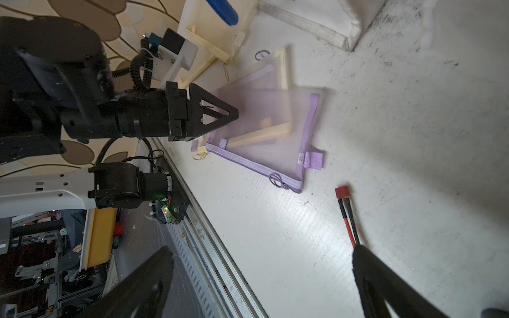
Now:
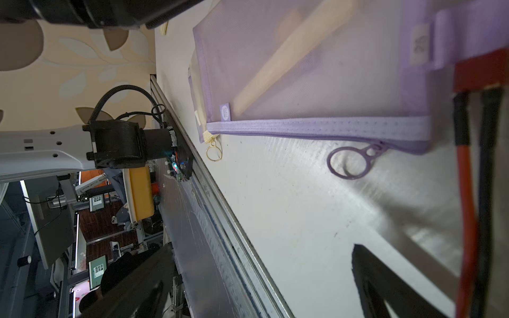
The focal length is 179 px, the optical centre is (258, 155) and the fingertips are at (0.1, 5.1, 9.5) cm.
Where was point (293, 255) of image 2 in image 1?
[284, 284]
